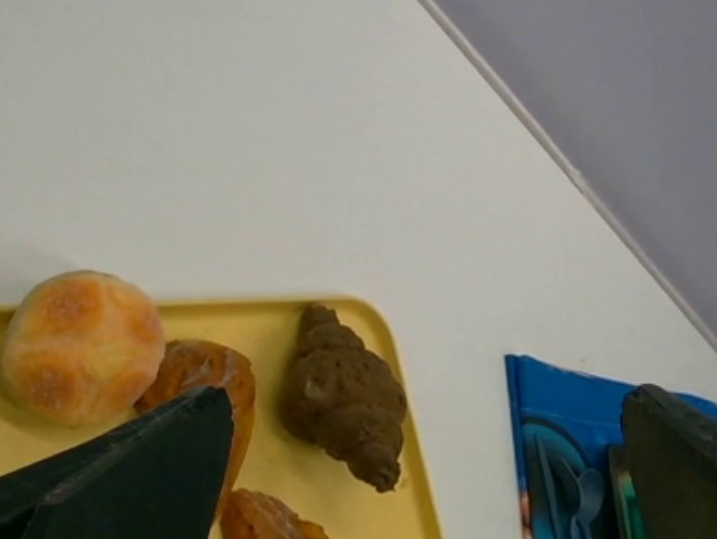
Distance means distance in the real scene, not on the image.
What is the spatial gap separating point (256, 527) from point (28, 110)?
22.9cm

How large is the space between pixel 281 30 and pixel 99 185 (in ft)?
0.645

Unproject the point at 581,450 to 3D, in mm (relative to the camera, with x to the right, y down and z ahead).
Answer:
(185, 150, 568)

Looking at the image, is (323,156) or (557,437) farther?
(557,437)

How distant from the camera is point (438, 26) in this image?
65.2 cm

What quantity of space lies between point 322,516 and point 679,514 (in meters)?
0.312

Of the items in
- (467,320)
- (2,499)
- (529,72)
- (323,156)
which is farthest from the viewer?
(529,72)

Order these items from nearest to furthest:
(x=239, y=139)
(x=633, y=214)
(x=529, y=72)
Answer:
(x=239, y=139) < (x=529, y=72) < (x=633, y=214)

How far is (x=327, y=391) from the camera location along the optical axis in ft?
1.211

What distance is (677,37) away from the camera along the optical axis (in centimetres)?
62.7

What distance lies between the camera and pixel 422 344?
0.498m

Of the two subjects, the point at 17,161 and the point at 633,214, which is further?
the point at 633,214

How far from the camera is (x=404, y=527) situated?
430 mm

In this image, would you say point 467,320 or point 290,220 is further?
point 467,320

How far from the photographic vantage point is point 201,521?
0.444 ft

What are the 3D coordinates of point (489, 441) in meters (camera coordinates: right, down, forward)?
(0.096, 0.126, 0.509)

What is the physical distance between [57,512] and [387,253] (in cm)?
42.2

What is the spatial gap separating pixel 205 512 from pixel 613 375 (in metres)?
0.592

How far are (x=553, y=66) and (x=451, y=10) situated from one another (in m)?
0.112

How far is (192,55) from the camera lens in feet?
1.483

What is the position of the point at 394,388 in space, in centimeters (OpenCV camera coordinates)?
(2.1, 6.7, 40.0)

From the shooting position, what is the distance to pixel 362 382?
0.383m

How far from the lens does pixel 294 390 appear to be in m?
0.375
